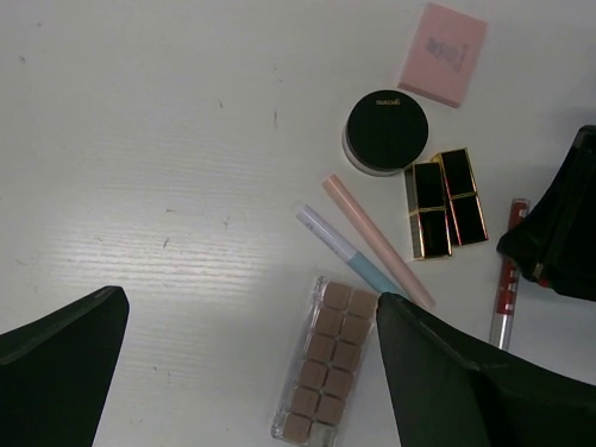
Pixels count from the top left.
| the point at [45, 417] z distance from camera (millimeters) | 93 |
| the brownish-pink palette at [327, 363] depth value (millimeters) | 352 |
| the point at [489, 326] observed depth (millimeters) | 374 |
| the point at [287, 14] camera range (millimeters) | 396 |
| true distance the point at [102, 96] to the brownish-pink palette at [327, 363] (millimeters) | 279 |
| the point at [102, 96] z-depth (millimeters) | 377 |
